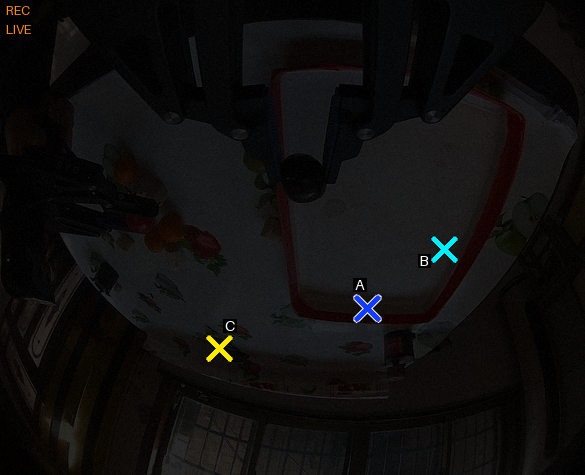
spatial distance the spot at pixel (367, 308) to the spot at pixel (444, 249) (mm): 141
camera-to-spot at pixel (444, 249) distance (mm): 225
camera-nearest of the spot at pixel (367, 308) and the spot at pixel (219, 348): spot at pixel (367, 308)
